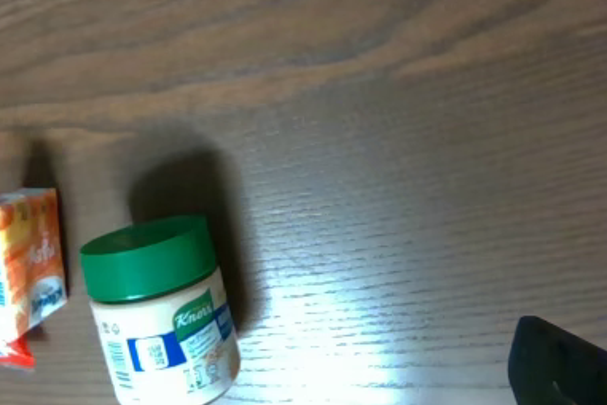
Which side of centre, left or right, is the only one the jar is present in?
Left.
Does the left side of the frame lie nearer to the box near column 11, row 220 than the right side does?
Yes.
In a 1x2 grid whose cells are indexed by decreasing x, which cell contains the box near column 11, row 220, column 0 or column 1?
Column 1.
